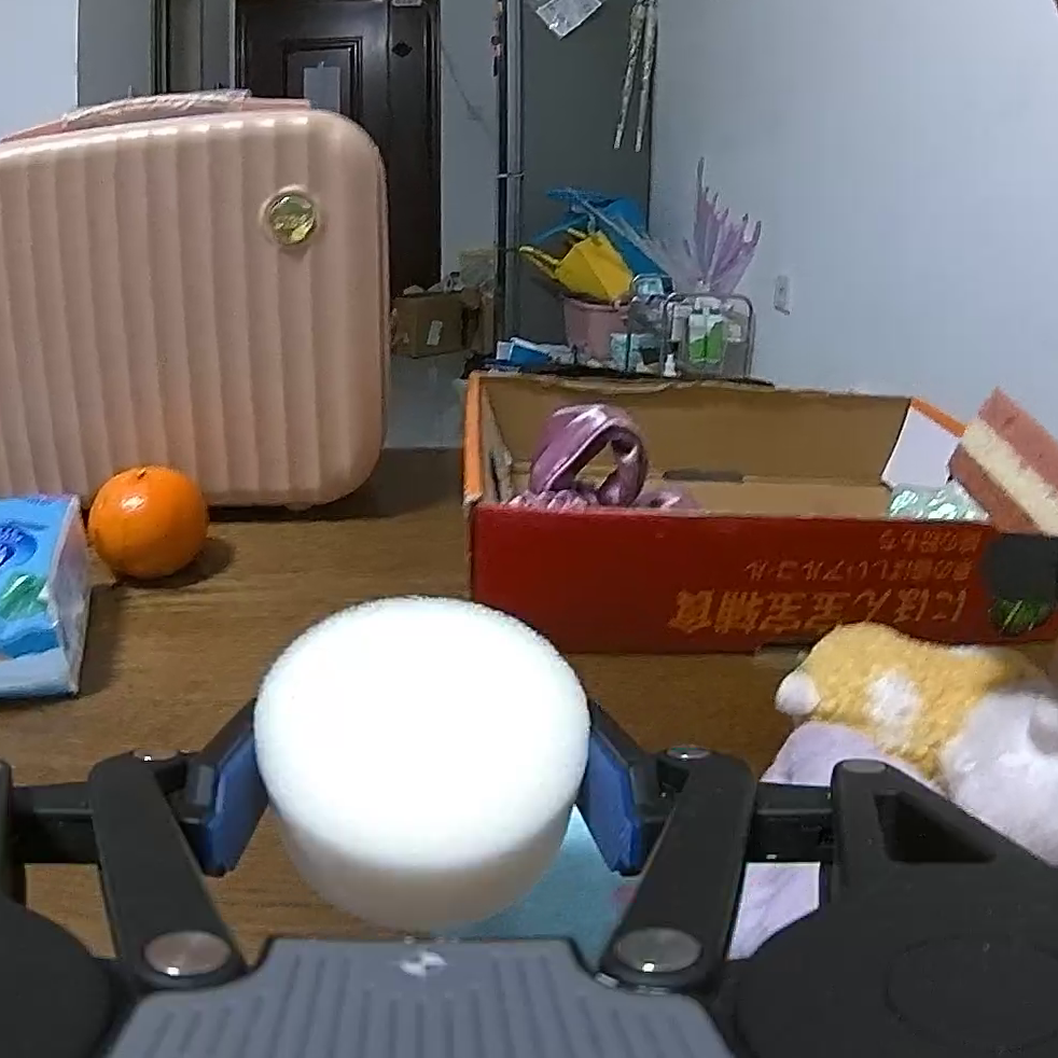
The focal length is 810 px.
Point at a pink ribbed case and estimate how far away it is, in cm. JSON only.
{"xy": [103, 307], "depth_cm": 41.5}
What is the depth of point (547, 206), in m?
2.75
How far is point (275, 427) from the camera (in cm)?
45.0
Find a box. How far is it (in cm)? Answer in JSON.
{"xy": [792, 551], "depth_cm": 31.7}
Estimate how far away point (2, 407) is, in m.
0.43
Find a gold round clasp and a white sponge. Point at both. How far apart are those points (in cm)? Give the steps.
Gold round clasp: pixel (289, 214), depth ≈ 40.1 cm
White sponge: pixel (420, 731), depth ≈ 11.3 cm
Difference in the image plane ≈ 20.4 cm
Depth difference = 40.1 − 11.3 = 28.8 cm
Distance = √(difference in the image plane² + depth difference²) = √(20.4² + 28.8²) = 35.3 cm
